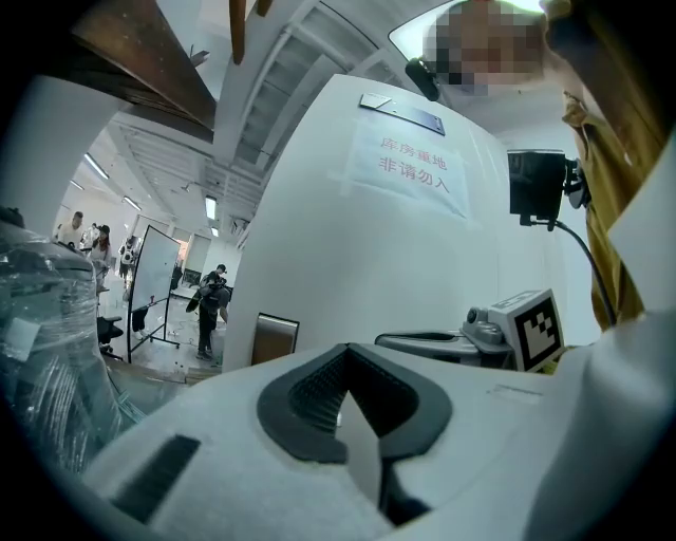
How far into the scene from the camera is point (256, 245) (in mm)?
260

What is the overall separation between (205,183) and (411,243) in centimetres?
281.8

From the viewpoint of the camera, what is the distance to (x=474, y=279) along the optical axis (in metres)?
0.287

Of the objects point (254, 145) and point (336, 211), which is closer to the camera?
point (336, 211)

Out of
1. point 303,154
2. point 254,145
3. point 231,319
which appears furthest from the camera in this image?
point 254,145

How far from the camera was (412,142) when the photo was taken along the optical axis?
325mm

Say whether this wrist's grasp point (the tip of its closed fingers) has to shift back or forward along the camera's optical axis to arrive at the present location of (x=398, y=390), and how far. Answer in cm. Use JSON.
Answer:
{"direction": "back", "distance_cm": 5.0}

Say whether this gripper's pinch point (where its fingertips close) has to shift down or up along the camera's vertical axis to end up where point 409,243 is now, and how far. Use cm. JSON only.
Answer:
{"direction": "up", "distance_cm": 10.1}

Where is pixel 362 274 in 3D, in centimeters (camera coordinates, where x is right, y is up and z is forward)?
(3.9, -0.9, 26.8)

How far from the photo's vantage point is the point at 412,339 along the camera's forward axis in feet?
0.494

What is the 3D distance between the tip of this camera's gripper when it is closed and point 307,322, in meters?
0.155

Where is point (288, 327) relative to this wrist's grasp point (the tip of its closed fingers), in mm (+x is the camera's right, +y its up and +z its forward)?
(-89, -39, 129)

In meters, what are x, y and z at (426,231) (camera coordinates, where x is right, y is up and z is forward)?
(0.172, 0.073, 0.290)

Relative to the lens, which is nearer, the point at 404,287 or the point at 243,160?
the point at 404,287

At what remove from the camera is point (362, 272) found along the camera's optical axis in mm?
269

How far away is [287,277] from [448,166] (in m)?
0.471

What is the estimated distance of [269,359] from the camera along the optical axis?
225 mm

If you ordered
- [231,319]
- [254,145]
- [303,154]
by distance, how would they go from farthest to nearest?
[254,145], [303,154], [231,319]

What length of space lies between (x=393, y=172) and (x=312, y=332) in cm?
35.4

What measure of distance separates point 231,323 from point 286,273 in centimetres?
13.1

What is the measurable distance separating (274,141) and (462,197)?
1.472 metres

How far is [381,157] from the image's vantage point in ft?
1.005

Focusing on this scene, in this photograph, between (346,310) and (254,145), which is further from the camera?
(254,145)

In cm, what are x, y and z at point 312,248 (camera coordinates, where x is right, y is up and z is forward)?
(-4.7, 3.4, 26.7)

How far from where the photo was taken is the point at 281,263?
259 mm

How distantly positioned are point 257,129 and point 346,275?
176.2cm

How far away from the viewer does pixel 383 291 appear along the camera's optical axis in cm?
26.7
